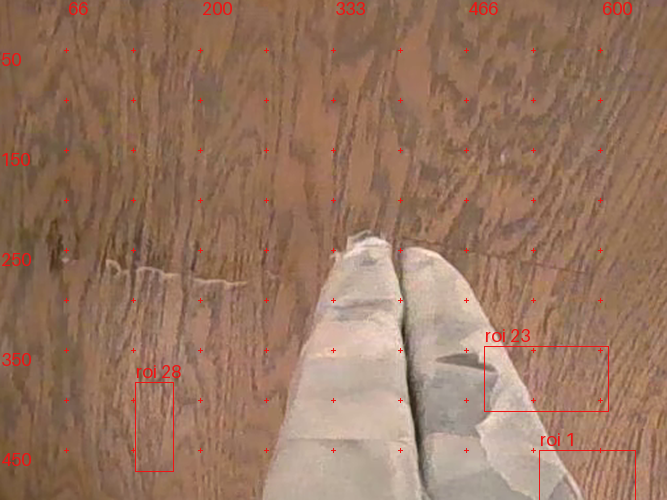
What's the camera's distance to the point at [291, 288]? Around 576mm.
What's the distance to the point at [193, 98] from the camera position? Around 576mm.
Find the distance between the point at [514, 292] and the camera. Around 585mm.
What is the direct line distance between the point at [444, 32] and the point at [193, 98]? Around 174mm.
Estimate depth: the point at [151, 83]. Around 575mm.
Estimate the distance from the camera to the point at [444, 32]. Around 586mm.
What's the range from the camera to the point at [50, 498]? Around 564mm.
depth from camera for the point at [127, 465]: Around 568mm.
